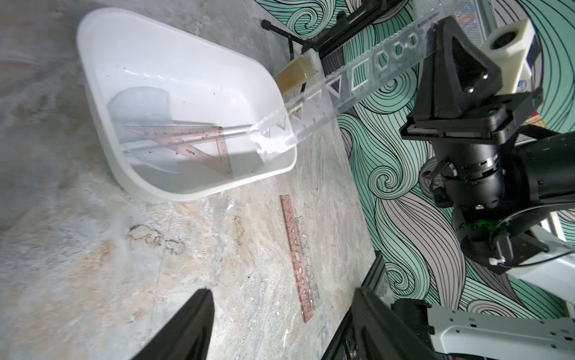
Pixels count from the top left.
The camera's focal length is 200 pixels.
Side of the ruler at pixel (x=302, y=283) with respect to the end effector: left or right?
right
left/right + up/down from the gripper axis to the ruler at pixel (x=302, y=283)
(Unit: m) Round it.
right 0.03, down 0.23
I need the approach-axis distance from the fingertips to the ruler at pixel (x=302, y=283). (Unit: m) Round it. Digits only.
0.19
